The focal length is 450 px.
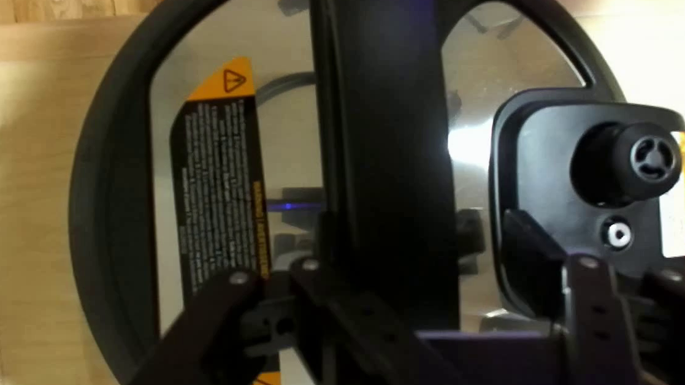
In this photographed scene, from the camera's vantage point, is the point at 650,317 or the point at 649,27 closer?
the point at 650,317

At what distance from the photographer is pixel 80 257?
0.672ft

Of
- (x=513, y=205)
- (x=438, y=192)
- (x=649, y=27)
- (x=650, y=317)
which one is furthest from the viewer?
(x=649, y=27)

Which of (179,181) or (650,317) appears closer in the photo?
(650,317)

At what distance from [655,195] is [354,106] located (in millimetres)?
123

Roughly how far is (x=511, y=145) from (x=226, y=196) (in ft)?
0.413

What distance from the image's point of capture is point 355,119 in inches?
5.62

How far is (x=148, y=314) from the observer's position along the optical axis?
0.205m

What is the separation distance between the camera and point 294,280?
0.119 m

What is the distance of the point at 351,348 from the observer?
0.295ft

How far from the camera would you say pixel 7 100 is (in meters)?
0.215

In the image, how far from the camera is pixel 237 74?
0.669ft

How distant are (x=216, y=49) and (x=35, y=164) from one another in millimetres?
104

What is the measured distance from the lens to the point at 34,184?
0.704 ft

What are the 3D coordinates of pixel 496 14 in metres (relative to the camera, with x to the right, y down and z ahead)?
(0.079, -0.092, 0.232)

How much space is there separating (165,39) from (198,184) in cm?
6.5

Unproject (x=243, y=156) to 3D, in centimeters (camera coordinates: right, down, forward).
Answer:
(-4.5, -1.6, 20.6)
